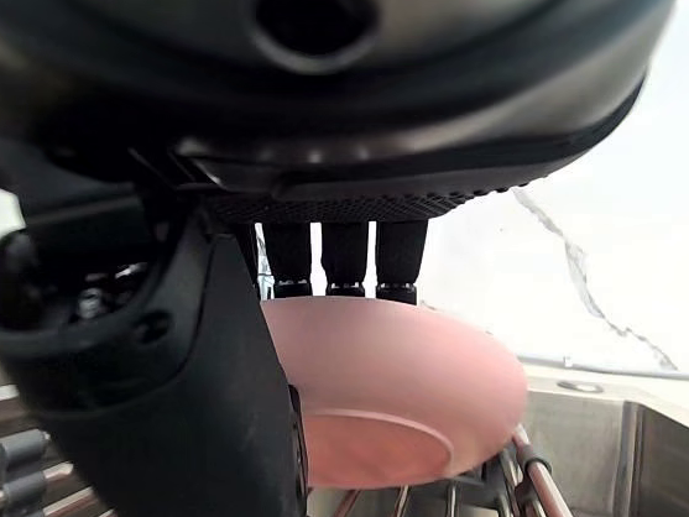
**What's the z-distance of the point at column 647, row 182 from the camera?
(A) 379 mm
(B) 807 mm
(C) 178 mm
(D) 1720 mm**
A

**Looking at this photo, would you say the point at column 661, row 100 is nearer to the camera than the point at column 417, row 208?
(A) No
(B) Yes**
A

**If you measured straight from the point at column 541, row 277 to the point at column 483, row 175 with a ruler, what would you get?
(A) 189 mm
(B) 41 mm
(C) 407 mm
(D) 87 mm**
C

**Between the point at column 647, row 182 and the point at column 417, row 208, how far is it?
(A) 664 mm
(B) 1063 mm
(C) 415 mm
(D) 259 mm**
C

